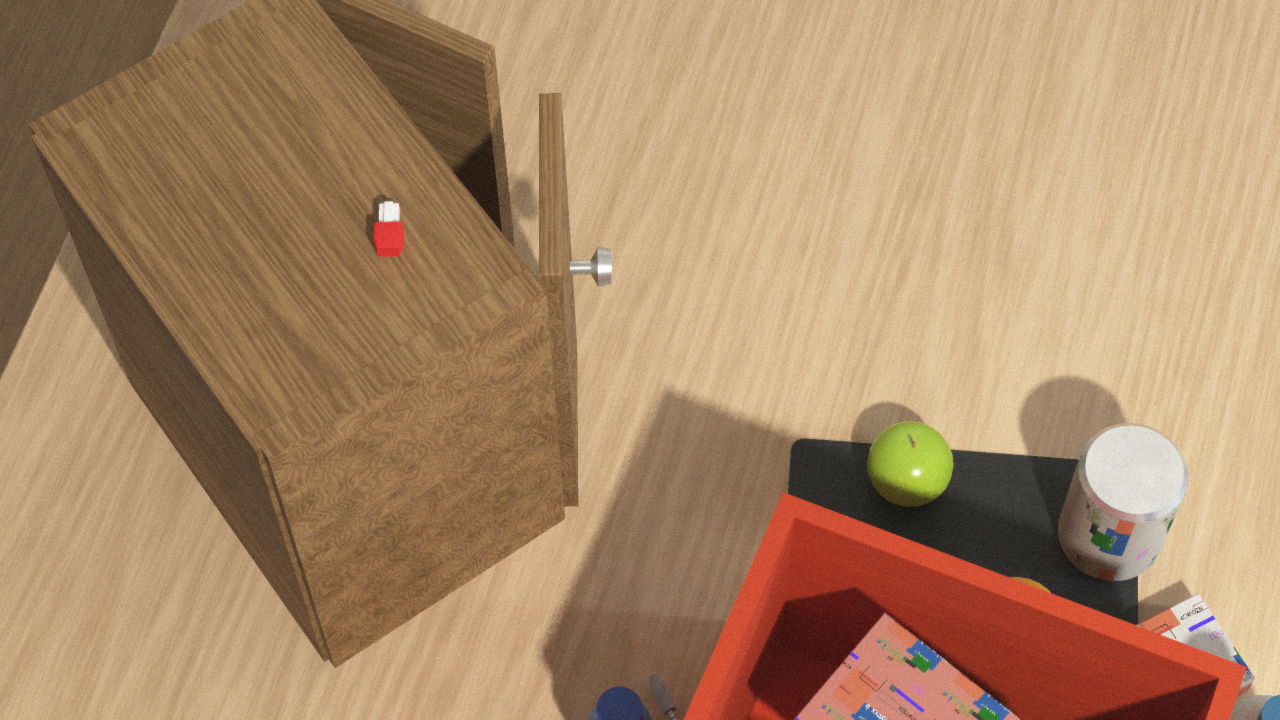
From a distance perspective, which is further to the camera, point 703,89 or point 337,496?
point 703,89

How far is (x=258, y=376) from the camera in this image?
1.493m

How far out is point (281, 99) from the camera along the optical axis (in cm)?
158.5

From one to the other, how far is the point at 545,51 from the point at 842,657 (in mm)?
565

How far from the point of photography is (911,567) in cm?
156.9

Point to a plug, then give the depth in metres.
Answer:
(388, 231), 1.523 metres

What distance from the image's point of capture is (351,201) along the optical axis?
154.9 cm

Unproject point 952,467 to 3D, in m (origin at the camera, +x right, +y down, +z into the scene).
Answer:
(0.221, 0.076, 1.797)

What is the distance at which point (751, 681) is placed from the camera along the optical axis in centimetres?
167.3

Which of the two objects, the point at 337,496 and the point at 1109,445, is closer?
the point at 337,496

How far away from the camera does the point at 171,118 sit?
1.579m

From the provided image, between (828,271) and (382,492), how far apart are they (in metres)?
0.463

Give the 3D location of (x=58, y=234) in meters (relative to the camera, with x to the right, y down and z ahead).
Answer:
(-0.612, -0.132, 2.667)

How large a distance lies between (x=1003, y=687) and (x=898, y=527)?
0.589 feet

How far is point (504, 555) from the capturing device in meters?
1.801

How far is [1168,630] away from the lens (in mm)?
1744

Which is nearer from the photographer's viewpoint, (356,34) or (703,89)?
(356,34)

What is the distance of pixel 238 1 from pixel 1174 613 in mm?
879
